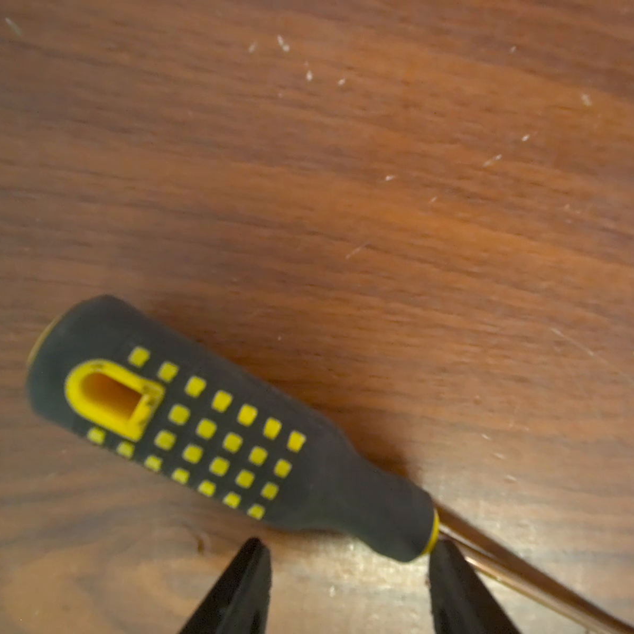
> How would the gripper need to translate, in its own coordinates, for its tips to touch the screwdriver at x=123, y=379?
0.038 metres left, 0.055 metres up, 0.011 metres back.
